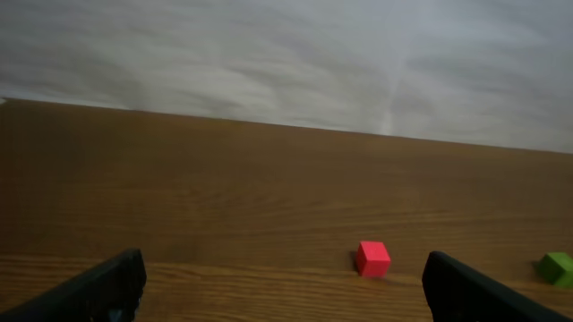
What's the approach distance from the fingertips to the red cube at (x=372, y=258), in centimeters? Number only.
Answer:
16.2
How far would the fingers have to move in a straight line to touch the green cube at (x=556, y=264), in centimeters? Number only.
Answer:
40.5
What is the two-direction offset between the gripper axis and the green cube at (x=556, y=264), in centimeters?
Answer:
right 30.6 / down 18.0
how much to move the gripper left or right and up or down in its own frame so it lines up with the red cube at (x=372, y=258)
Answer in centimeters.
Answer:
right 8.7 / down 15.2
